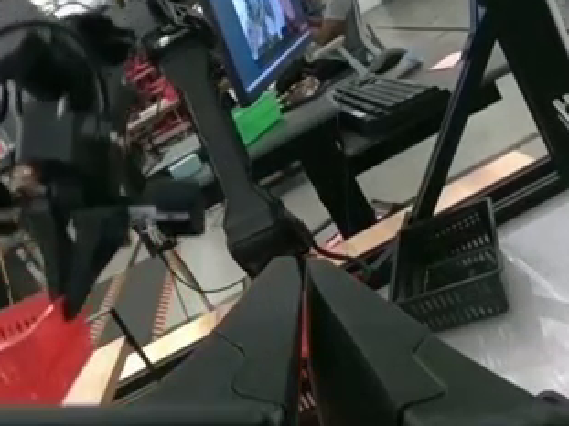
Between point column 280, row 154 and point column 558, row 121, the one lying at greater depth is point column 280, row 154.
From the viewpoint of this photo, point column 485, row 218 is 68.0 centimeters away.
Point column 472, row 92 and point column 551, row 308 differ in depth, and the closer of them is point column 551, row 308.
In camera coordinates, point column 105, row 234 has a depth of 42.1 centimeters.
In camera coordinates, point column 408, row 227 has a depth of 71.2 centimeters.
From point column 280, row 154 to point column 105, row 234 it is 71.5 centimeters.
